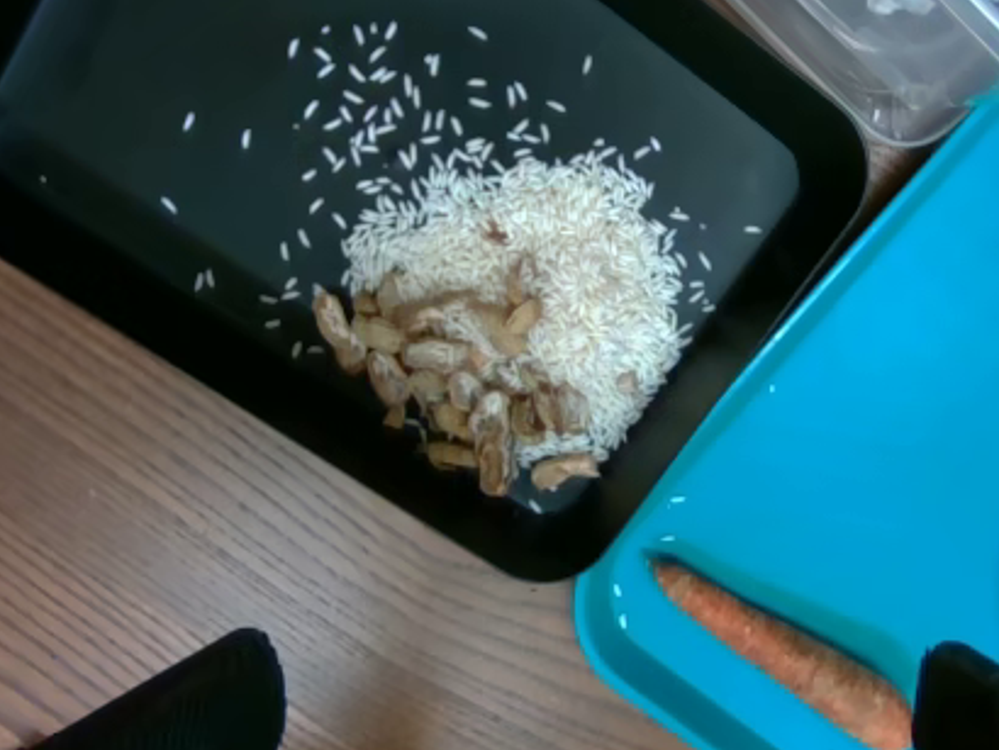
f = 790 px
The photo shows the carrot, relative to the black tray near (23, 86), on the right.
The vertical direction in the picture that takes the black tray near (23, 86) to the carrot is down.
